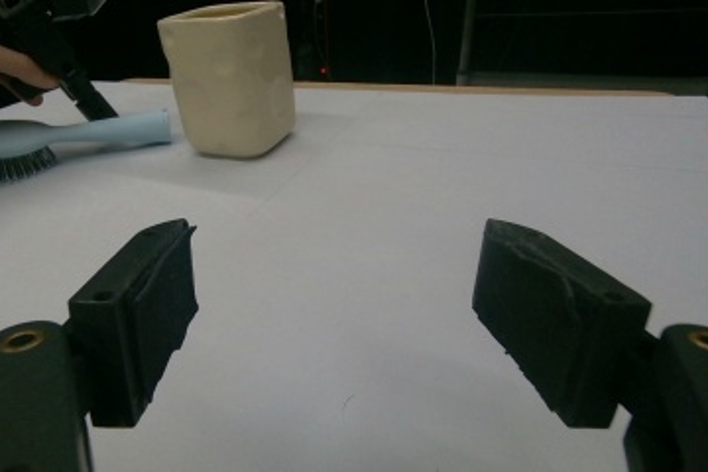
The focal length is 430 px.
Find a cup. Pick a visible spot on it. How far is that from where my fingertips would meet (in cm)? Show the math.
Where the fingertips would meet: pixel (334, 260), depth ≈ 11.2 cm
Cup: pixel (223, 40), depth ≈ 29.7 cm
Ahead = object depth − fingertip depth = 29.7 − 11.2 = 18.5 cm
Right of the fingertips ≈ -6.2 cm
Down from the fingertips ≈ -14.3 cm
Straight-line distance = √(ahead² + right² + down²) = √(18.5² + (-6.2)² + (-14.3)²) = 24.2 cm
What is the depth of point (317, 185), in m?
0.30
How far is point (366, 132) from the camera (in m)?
0.38
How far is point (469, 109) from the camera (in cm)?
40.3
